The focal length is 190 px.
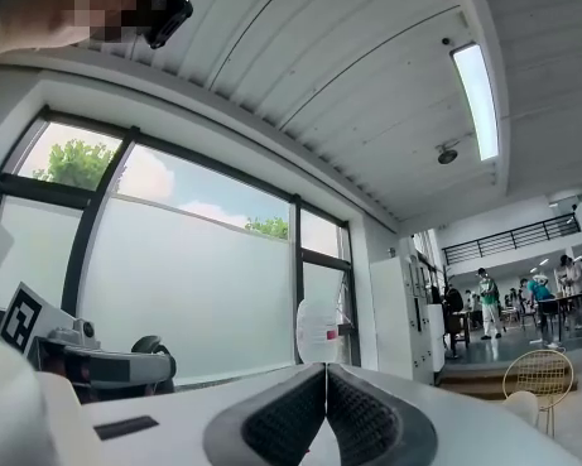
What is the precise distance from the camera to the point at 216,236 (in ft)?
5.294

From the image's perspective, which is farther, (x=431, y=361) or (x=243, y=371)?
(x=431, y=361)

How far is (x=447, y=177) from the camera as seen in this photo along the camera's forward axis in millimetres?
2055

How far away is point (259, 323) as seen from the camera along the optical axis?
155.1cm

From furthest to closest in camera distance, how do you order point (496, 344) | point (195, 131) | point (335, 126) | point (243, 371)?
point (496, 344)
point (335, 126)
point (195, 131)
point (243, 371)

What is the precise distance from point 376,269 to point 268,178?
5.248 feet

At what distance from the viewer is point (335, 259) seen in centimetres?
227.6

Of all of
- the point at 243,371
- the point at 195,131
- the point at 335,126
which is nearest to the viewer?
the point at 243,371

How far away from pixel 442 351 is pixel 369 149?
2.959 metres

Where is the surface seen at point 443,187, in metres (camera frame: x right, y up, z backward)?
(2.135, 0.758, -2.234)

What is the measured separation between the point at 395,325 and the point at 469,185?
2.311 metres

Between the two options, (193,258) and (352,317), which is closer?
(193,258)

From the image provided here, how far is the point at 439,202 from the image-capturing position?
2.550 metres

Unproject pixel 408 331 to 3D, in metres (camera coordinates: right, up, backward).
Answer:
(1.192, -0.990, -1.541)

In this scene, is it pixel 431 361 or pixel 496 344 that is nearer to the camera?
pixel 431 361

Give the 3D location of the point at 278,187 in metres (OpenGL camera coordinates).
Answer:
(-0.143, 0.498, -2.141)

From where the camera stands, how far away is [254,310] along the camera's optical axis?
1575 mm

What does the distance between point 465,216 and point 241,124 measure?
324.4 cm

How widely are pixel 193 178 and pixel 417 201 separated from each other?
9.646ft

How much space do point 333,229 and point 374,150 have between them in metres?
1.160

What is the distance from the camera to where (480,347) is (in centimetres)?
209.2

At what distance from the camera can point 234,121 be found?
5.089 feet

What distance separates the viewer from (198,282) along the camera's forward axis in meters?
1.403
